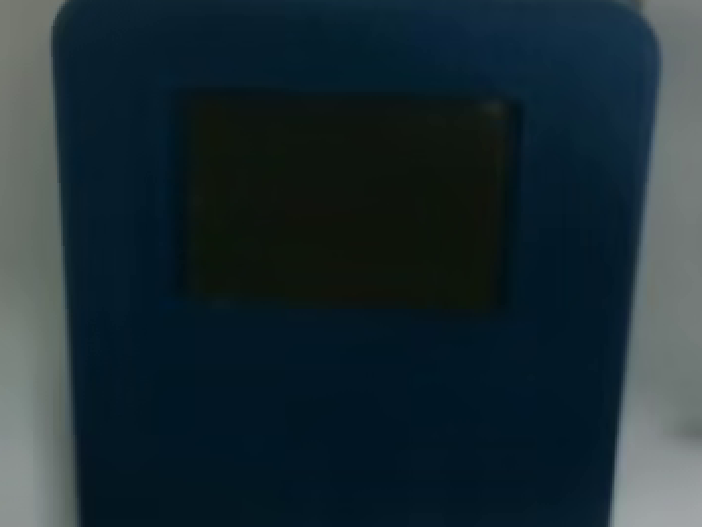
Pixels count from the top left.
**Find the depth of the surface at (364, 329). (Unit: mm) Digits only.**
116

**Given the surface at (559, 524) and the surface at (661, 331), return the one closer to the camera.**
surface at (559, 524)

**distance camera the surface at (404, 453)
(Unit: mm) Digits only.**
119

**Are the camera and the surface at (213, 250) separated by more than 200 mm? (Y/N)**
N

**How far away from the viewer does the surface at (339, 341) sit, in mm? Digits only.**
116

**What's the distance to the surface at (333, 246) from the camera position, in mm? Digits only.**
114

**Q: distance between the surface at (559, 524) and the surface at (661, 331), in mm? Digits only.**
32

